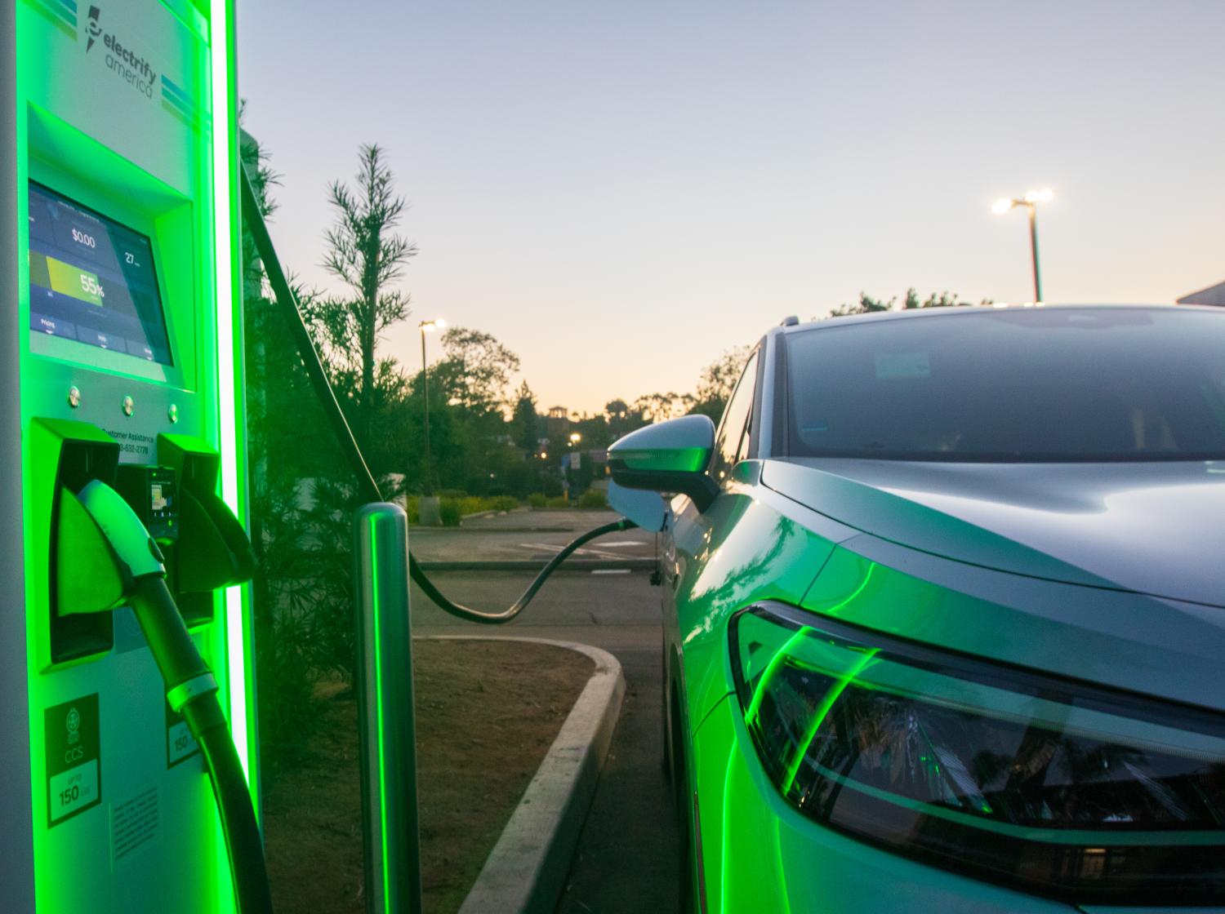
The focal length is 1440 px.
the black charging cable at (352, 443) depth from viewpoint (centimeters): 485.7
